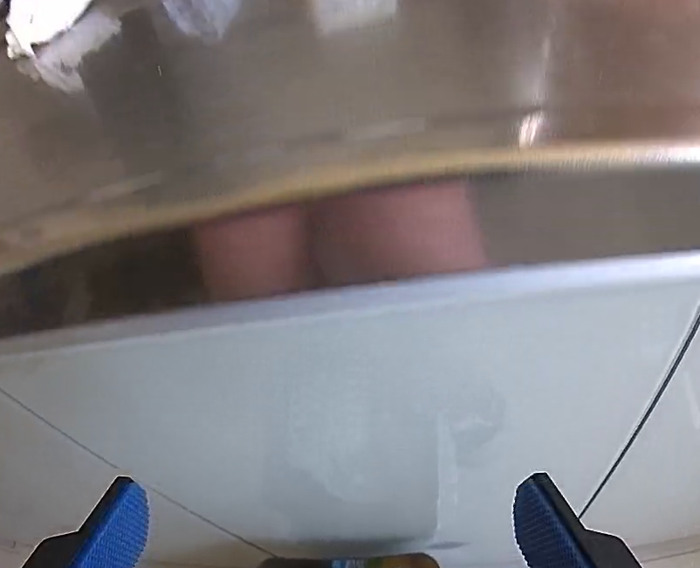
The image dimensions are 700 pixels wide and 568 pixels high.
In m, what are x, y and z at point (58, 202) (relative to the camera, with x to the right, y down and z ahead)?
(-0.094, -0.029, 0.157)

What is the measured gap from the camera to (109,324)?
172 mm

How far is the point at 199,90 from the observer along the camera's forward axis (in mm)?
177

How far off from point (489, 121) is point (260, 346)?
12.9 centimetres

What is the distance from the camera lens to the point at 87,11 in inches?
13.05

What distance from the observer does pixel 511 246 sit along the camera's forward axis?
13.5cm

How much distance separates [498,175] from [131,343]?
16.5cm

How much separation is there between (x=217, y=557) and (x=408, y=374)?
594 mm

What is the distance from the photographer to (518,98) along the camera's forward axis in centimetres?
13.2

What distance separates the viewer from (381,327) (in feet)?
0.654

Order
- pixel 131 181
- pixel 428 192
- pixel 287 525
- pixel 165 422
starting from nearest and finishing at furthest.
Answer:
1. pixel 428 192
2. pixel 131 181
3. pixel 165 422
4. pixel 287 525

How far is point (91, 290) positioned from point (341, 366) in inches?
4.28

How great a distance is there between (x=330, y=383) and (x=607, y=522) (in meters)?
0.430

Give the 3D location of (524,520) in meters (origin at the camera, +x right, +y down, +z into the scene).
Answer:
(0.038, 0.050, 0.103)

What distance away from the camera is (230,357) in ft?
0.720

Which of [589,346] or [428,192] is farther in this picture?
[589,346]

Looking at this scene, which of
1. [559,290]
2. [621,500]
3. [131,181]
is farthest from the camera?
[621,500]

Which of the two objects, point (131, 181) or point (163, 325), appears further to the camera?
point (163, 325)

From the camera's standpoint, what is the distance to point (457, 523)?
45.8cm

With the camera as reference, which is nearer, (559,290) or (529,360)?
(559,290)

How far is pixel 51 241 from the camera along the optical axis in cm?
14.3

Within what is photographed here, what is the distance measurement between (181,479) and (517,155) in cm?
34.9

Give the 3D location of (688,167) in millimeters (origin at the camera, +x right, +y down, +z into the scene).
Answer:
(82, -31, 110)
